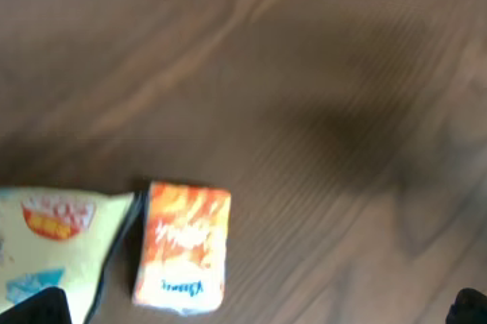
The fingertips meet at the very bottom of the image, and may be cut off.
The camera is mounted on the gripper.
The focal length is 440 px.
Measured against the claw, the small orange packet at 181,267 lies left.
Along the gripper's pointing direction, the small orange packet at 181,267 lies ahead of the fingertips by 13cm.
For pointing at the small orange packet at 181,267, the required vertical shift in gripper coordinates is down.
